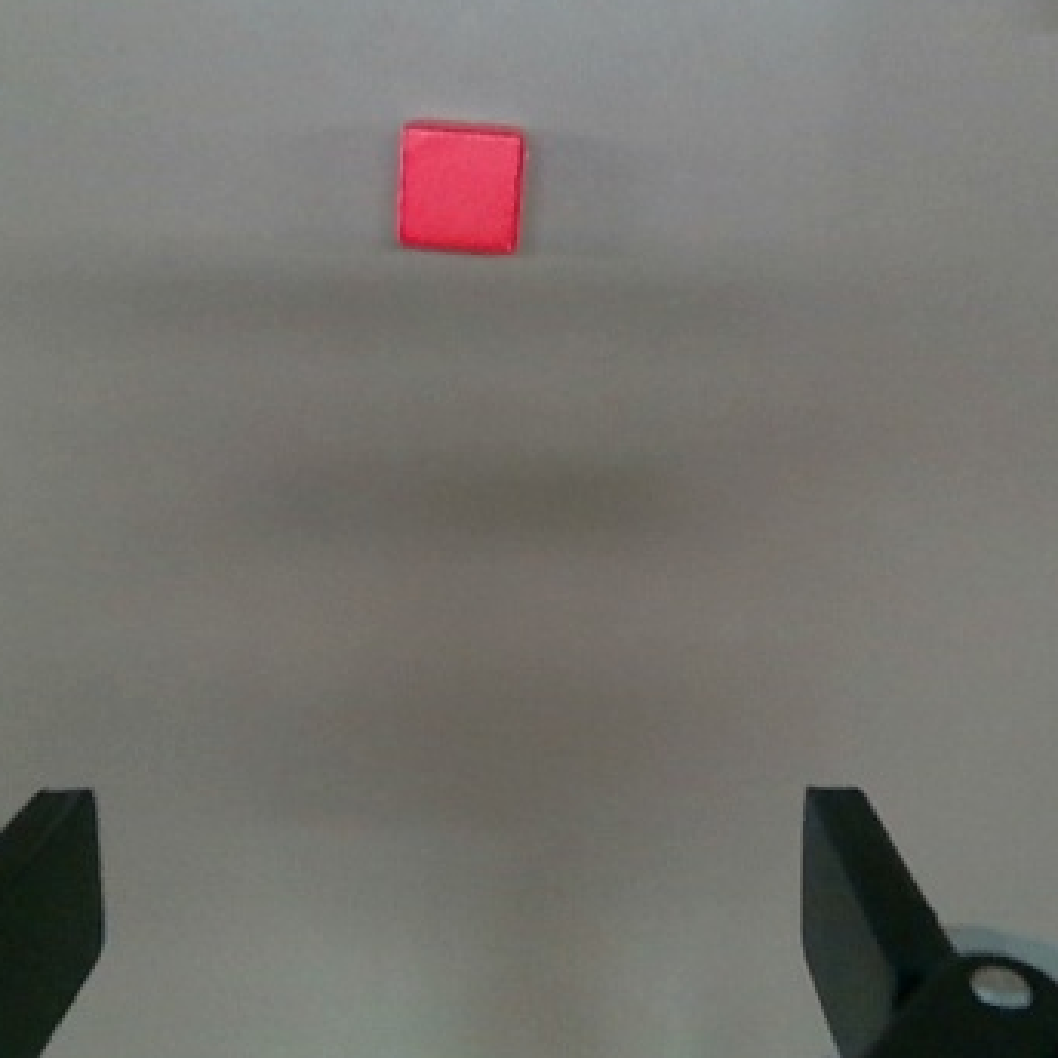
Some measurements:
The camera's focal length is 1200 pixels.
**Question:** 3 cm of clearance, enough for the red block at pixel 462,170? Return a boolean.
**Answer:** false

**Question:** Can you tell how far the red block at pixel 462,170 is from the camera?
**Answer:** 18.9 in

